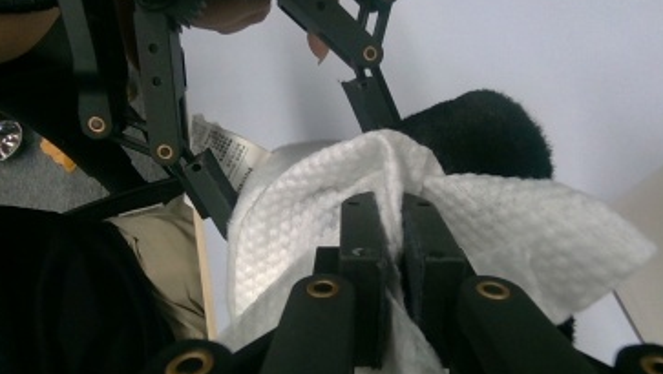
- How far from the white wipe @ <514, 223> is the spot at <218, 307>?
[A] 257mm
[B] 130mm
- [A]
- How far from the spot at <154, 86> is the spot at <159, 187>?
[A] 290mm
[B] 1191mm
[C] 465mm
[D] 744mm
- [C]
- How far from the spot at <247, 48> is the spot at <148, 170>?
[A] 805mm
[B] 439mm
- [A]
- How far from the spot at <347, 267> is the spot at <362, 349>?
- 18mm
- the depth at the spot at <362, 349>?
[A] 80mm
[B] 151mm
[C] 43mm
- [A]
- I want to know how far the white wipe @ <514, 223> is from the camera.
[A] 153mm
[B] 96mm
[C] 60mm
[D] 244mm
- [B]
